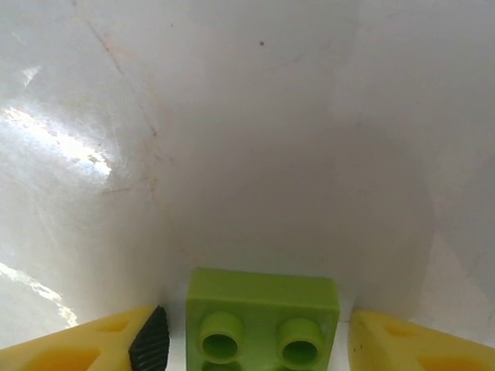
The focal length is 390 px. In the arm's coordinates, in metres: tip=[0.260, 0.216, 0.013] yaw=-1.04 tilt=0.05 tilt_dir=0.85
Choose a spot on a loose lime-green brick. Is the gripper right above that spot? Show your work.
Loose lime-green brick: pixel (261, 346)
Spot straight below the gripper: (257, 325)
Gap right in the picture ≈ 0.000 m
Gap up in the picture ≈ 0.004 m
Picture right, in the arm's axes = (cos(yaw), sin(yaw)) = (cos(-1.04), sin(-1.04)) = (0.506, -0.862)
Picture up, in the arm's axes = (-sin(yaw), cos(yaw)) = (0.862, 0.506)
Move = gap right × picture right + gap up × picture up = 0.000 × (0.506, -0.862) + 0.004 × (0.862, 0.506) = (0.003, 0.002) m
New position = tip + move = (0.260, 0.216) + (0.003, 0.002) = (0.263, 0.218) m
Length of the move = √(0.003² + 0.002²) = 0.004 m
Lined up (within 0.02 m)? 0.004 < 0.02, so yes
